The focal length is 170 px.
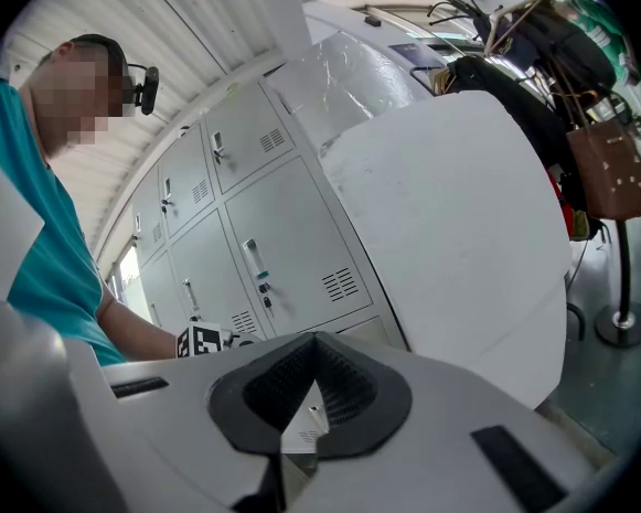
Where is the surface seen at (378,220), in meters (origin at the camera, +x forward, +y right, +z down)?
(0.259, 0.095, -0.059)

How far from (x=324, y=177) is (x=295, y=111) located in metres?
0.260

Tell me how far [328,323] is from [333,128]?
0.510 m

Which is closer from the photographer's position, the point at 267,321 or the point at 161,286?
the point at 267,321

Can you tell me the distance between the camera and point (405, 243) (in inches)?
9.95

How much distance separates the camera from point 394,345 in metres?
0.352

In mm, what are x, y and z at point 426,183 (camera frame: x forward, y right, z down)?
(241, 180, -121)

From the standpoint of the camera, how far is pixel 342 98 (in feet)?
1.269

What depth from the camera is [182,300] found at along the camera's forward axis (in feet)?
1.540

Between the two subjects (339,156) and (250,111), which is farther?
(250,111)

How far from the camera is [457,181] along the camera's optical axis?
23.0 centimetres

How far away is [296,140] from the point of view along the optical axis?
0.399m

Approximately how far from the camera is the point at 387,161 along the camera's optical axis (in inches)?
9.91

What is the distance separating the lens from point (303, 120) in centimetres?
39.9

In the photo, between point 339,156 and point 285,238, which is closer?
point 339,156

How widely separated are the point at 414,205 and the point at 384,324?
0.265 metres

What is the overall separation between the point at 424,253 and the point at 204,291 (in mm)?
577
